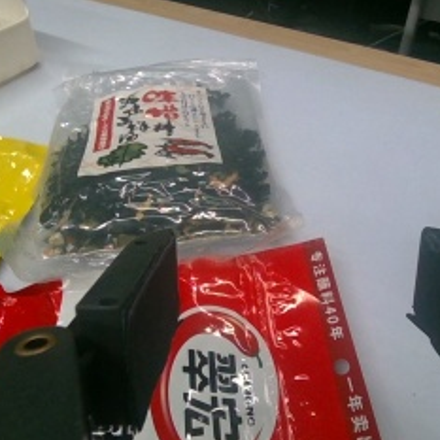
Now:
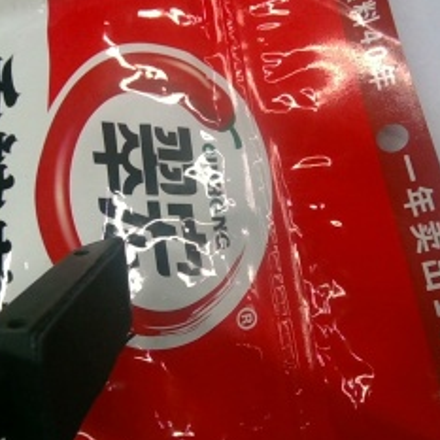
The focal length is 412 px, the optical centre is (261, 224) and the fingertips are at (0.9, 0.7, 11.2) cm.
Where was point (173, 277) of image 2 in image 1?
out of view
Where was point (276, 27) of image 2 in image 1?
[281, 301]
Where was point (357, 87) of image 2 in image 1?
[323, 337]
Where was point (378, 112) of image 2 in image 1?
[334, 351]
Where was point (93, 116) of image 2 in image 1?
[184, 345]
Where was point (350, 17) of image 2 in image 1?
[319, 299]
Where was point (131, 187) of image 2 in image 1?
[202, 387]
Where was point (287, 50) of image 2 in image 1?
[284, 317]
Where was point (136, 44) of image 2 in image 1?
[210, 306]
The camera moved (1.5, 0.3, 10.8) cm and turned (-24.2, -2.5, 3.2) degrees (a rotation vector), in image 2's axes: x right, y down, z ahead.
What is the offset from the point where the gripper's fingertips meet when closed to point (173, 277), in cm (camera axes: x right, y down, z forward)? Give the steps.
Match in image 1: out of view, so can't triangulate
Estimated depth ≈ 11.0 cm
Right of the camera = (x − centre x) × depth ÷ focal length = (173 − 261) × 11.0 ÷ 412 = -2.3 cm
Down from the camera = (y − centre y) × depth ÷ focal length = (277 − 224) × 11.0 ÷ 412 = 1.4 cm
Offset = (right, down, depth) − fingertips = (-2.3, 1.4, 11.0) − (0.9, 0.7, 11.2) = (-3.2, 0.7, -0.2) cm
Is that point where the fingertips would close? maybe
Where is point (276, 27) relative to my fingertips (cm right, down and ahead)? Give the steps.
Match in image 1: (281, 301)
Lens distortion: small
Corrected for the turn = (281, 301) rotated by (24.2, 2.5, -3.2) degrees = (299, 122)
Shift in y = 122 − 27 = 95 px
Pixels from centre = 122 − 224 = -102 px
Depth = (focal length × move down − pixels from centre × move ahead) ÷ shift = (412 × 0.3 − (-102) × 10.8) ÷ 95 = (123.6 − (-1101.6)) ÷ 95 = 1225.2 ÷ 95 = 12.9 cm
Right of the camera = (x − centre x) × depth ÷ focal length = (276 − 261) × 12.9 ÷ 412 = 0.5 cm
Down from the camera = (y − centre y) × depth ÷ focal length = (27 − 224) × 12.9 ÷ 412 = -6.2 cm
Offset = (right, down, depth) − fingertips = (0.5, -6.2, 12.9) − (0.9, 0.7, 11.2) = (-0.4, -6.9, 1.7) cm
Is that point where the fingertips would close? no
